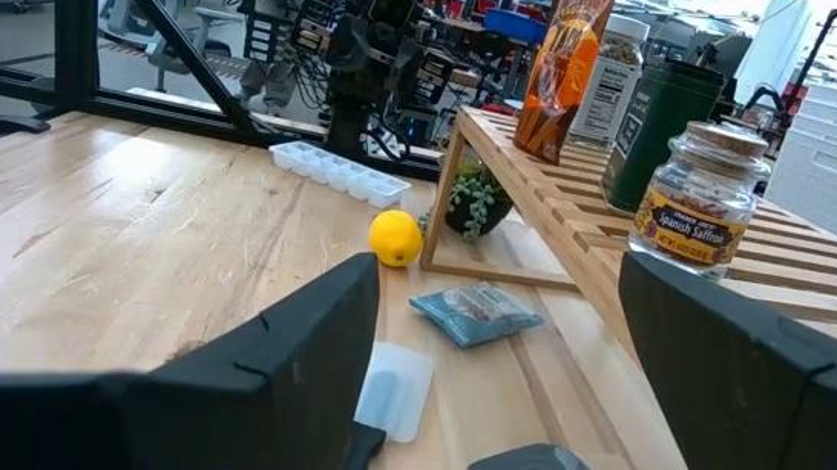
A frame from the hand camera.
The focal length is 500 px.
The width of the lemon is 4.9 cm.
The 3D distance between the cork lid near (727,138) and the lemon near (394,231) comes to 33.3 cm.
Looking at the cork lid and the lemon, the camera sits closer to the cork lid.
